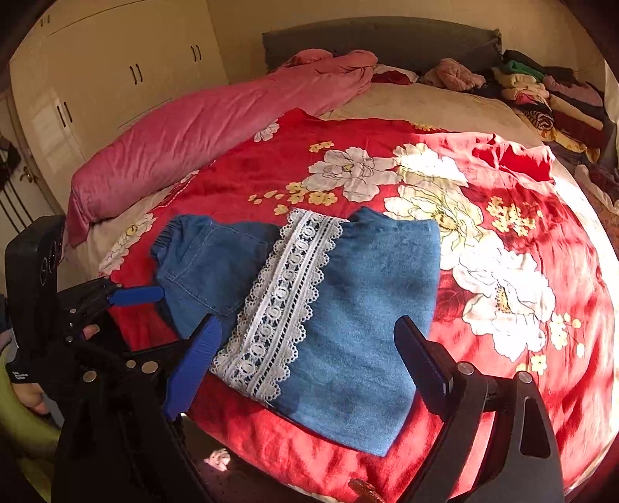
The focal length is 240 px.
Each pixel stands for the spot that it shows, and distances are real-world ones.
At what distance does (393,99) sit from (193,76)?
7.340ft

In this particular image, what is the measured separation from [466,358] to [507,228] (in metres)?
0.219

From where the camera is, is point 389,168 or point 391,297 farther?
point 389,168

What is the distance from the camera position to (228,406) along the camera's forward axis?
0.182 m

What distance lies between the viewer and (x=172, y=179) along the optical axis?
21.55 inches

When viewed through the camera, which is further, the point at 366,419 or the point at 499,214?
the point at 499,214

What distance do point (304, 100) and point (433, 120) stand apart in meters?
0.443

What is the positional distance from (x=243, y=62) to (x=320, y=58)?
1586 millimetres

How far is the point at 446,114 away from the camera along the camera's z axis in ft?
2.225

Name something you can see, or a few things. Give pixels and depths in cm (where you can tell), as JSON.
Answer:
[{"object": "headboard", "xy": [379, 41]}, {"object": "pink duvet roll", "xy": [200, 130], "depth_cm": 52.8}, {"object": "wardrobe", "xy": [115, 76]}]

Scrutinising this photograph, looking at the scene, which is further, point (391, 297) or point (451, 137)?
point (451, 137)

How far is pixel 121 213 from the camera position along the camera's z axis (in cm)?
50.8

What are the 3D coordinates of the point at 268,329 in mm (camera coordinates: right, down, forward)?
(-37, 70, 205)

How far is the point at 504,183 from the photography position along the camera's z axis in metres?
0.324

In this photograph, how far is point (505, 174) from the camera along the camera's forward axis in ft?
1.103

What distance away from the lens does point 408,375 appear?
0.163 meters

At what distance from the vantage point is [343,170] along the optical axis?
1.286 ft

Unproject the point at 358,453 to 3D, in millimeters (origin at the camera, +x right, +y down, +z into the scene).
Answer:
(41, 166, 141)
